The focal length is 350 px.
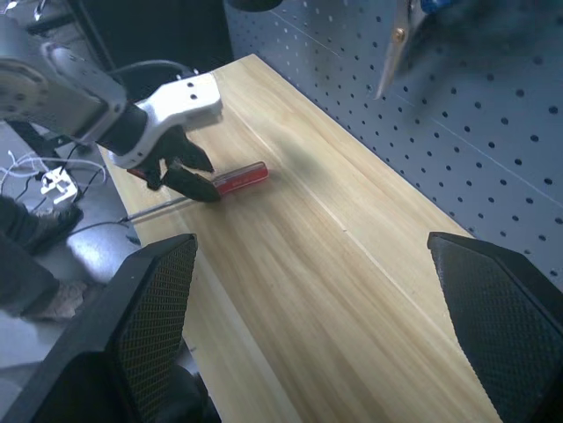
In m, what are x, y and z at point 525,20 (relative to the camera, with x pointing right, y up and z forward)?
(0.151, 0.116, 0.208)

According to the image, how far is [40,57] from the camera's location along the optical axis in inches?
9.18

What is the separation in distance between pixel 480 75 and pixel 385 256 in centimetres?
17.5

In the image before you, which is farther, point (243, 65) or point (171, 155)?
point (243, 65)

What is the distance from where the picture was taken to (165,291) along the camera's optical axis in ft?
0.258

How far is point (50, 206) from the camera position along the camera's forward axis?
1.191 m

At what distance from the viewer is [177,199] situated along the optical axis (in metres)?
0.410

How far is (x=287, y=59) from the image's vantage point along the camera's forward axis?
490mm

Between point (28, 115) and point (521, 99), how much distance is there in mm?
346

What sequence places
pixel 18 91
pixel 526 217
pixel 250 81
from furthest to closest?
pixel 250 81
pixel 526 217
pixel 18 91

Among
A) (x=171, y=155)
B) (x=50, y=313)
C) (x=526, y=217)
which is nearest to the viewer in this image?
(x=526, y=217)

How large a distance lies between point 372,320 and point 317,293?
55mm

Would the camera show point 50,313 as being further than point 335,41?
Yes

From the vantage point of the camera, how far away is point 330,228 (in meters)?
0.365

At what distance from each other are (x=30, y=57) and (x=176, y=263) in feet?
0.747

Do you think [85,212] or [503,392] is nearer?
[503,392]

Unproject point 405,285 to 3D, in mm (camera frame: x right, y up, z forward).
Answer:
(119, -69, 322)

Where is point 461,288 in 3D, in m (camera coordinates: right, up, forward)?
(0.046, -0.019, 0.086)

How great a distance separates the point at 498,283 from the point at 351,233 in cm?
28.8

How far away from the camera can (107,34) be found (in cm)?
68.5

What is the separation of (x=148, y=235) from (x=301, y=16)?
31.1cm

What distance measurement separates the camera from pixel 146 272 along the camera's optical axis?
74 millimetres

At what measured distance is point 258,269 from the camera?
34.7 centimetres
